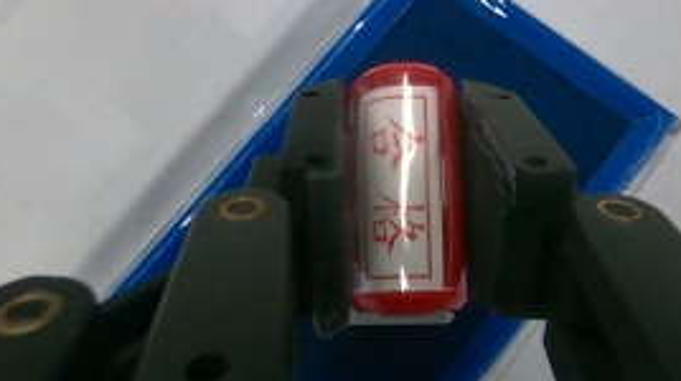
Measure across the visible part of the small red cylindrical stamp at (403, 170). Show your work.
Actual size ≈ 4.7 cm
Edge pixels: (398, 64), (410, 312)
Size in pixels = sqrt((410 - 398)^2 + (312 - 64)^2) = 248 px
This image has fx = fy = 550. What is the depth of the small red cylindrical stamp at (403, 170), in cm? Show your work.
Distance = focal length * actual size / size in pixels = 550 * 4.7 / 248 = 10.4 cm
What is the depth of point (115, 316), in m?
0.07
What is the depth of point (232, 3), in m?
0.17
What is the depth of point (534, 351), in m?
0.14
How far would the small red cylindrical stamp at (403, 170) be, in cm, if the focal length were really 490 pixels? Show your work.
Distance = focal length * actual size / size in pixels = 490 * 4.7 / 248 = 9.3 cm
